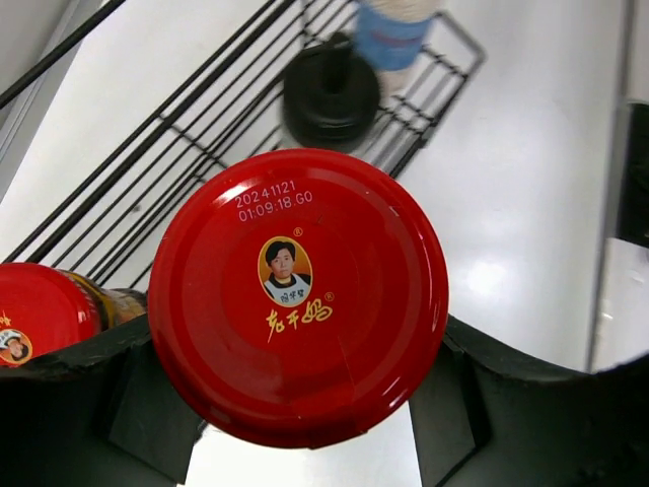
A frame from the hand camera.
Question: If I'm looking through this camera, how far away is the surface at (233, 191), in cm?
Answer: 8.8cm

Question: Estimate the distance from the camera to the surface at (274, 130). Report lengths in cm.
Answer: 48.9cm

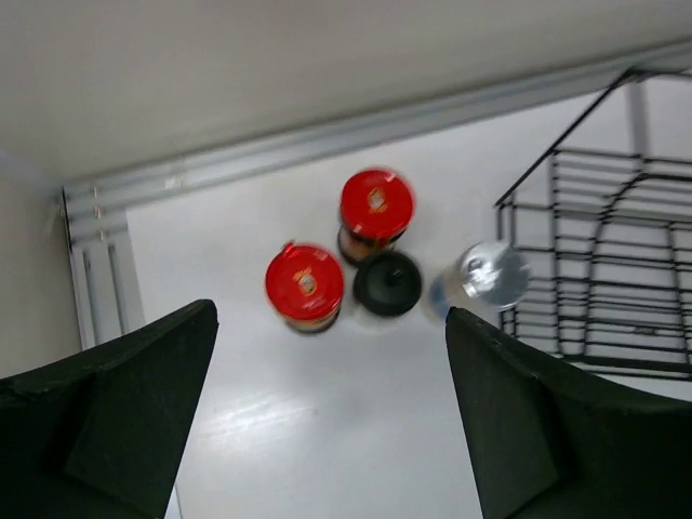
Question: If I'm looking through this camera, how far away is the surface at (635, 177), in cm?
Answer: 52.6cm

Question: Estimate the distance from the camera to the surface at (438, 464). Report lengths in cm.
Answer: 43.8cm

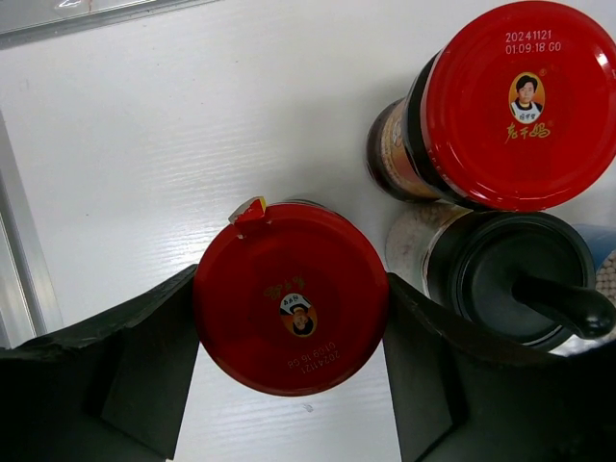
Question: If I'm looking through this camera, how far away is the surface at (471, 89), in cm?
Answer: 11.7cm

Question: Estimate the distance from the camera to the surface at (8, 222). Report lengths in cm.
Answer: 25.5cm

